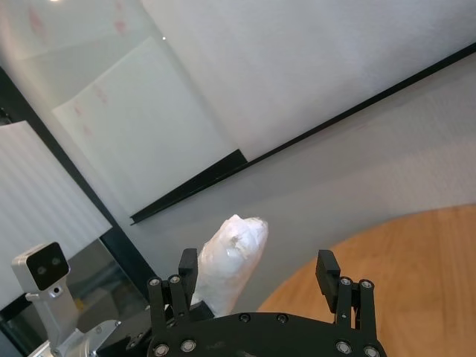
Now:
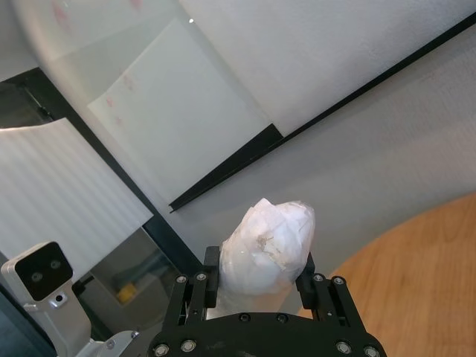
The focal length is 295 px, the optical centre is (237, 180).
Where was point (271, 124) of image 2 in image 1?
[238, 149]
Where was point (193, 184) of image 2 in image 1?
[157, 198]
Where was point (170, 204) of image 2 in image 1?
[132, 217]
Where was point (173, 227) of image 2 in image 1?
[132, 239]
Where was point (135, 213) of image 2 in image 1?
[93, 224]
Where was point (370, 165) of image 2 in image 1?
[319, 192]
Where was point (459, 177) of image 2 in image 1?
[385, 206]
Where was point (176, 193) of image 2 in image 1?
[139, 205]
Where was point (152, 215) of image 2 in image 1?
[111, 226]
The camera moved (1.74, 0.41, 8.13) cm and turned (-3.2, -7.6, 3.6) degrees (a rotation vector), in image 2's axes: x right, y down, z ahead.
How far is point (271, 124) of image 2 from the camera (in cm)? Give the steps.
Same point in image 1: (238, 149)
Lens distortion: small
Corrected for the turn = (238, 149) rotated by (3.2, 7.6, -3.6) degrees = (275, 131)
Parallax in y = 131 − 124 = 7 px, too small to triangulate
Depth by eye ≈ 72.0 cm
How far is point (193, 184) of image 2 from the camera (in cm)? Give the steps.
Same point in image 1: (157, 198)
Lens distortion: small
Corrected for the turn = (157, 198) rotated by (3.2, 7.6, -3.6) degrees = (199, 185)
Parallax in x = 199 − 193 = 6 px, too small to triangulate
Depth by eye ≈ 139.1 cm
